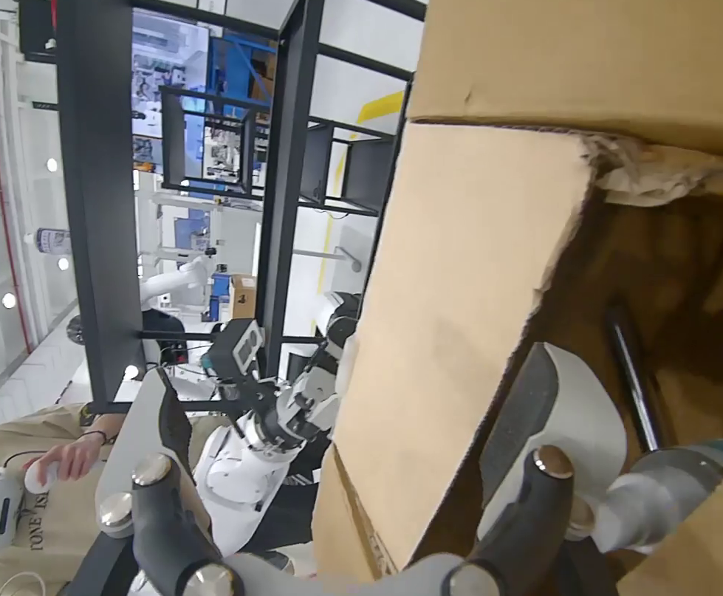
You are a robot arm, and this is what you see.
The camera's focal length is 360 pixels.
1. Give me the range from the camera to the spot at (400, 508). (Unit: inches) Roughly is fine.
Approx. 7 inches.
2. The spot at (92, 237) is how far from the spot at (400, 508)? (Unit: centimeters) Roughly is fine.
Approx. 62 centimeters.
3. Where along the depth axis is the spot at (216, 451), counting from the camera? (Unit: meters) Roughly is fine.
Approx. 0.45 meters.
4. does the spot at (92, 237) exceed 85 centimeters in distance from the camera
No.
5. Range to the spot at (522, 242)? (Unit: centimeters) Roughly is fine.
Approx. 12 centimeters.
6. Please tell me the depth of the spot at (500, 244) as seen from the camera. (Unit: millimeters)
Approx. 124 millimeters.
